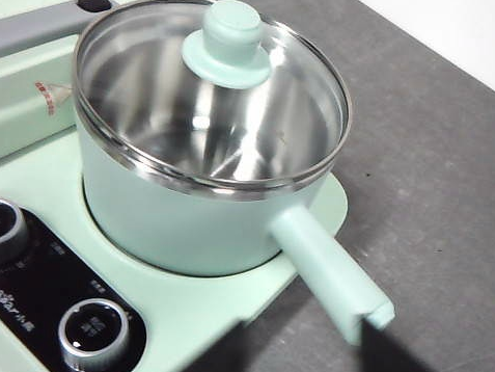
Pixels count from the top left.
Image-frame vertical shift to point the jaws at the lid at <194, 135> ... Up
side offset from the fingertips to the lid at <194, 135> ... Left: 6.7 centimeters
